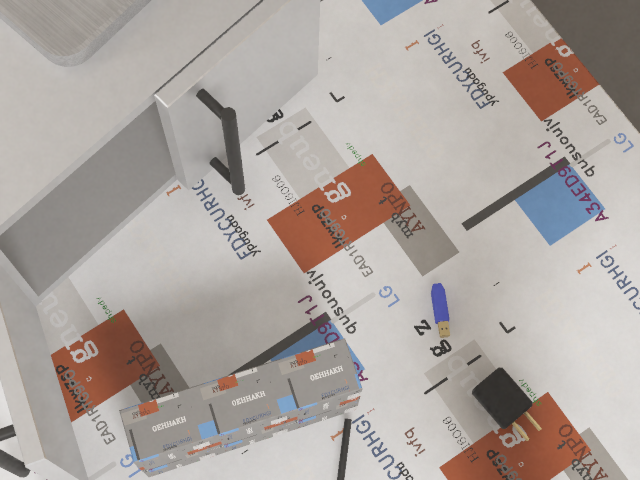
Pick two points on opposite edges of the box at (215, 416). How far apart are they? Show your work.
Real span ≈ 16.9 cm
Edge pixels: (129, 445), (356, 371)
Span in the image = sqrt((356 - 129)^2 + (445 - 371)^2) = 239 px
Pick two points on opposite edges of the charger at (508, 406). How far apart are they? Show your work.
Real span ≈ 3.1 cm
Edge pixels: (494, 419), (524, 393)
Span in the image = sqrt((524 - 494)^2 + (419 - 393)^2) = 40 px
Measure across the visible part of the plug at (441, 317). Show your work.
Real span ≈ 4.5 cm
Edge pixels: (436, 283), (445, 337)
Span in the image = sqrt((445 - 436)^2 + (337 - 283)^2) = 55 px
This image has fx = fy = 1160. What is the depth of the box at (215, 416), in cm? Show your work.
Depth = focal length * real span / span in the image = 1160 * 16.9 / 239 = 82.0 cm
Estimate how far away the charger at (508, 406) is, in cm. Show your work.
Depth = focal length * real span / span in the image = 1160 * 3.1 / 40 = 89.9 cm
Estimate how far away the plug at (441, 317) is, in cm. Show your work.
Depth = focal length * real span / span in the image = 1160 * 4.5 / 55 = 94.9 cm
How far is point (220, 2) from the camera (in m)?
0.83
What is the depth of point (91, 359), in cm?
92.3
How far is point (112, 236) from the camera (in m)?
0.95
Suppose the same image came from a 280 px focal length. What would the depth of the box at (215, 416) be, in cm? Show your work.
Depth = focal length * real span / span in the image = 280 * 16.9 / 239 = 19.8 cm
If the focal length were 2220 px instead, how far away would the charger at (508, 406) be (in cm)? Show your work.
Depth = focal length * real span / span in the image = 2220 * 3.1 / 40 = 172.1 cm
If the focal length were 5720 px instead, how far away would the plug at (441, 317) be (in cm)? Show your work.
Depth = focal length * real span / span in the image = 5720 * 4.5 / 55 = 468.0 cm
